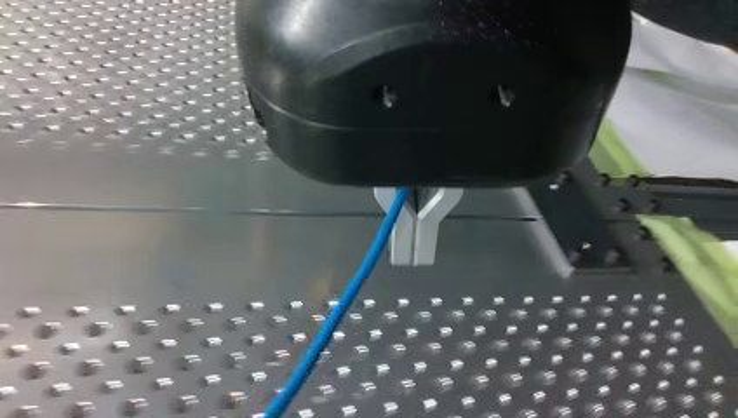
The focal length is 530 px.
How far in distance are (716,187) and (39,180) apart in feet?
1.745

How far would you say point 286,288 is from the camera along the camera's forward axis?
11.14 inches

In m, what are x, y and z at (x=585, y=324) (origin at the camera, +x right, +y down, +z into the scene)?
(0.124, 0.058, 0.313)

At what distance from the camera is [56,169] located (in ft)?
1.004

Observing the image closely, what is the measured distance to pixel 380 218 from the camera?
339mm

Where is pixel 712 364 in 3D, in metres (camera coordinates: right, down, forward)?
(0.200, 0.083, 0.314)

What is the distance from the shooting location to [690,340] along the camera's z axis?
0.324 meters

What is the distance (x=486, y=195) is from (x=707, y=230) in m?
0.196

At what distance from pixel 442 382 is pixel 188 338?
12.5 cm

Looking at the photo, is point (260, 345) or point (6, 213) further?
point (6, 213)

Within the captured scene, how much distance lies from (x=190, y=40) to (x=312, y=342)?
302 millimetres

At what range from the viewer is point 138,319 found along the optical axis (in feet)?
0.821

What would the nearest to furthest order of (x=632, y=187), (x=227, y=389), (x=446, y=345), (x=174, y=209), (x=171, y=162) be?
(x=227, y=389) < (x=446, y=345) < (x=174, y=209) < (x=171, y=162) < (x=632, y=187)

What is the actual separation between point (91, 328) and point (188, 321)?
0.137 feet

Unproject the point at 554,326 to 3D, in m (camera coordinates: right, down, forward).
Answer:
(0.104, 0.058, 0.307)

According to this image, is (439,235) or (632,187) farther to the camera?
(632,187)

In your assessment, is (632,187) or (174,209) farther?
(632,187)

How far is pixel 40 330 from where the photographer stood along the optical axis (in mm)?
236

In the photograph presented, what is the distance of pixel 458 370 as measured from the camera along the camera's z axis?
271 millimetres

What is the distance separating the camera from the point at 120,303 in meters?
0.254

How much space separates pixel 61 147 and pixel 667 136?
51.6 centimetres

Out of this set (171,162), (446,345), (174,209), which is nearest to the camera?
(446,345)

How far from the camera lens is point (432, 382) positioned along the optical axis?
0.862 feet
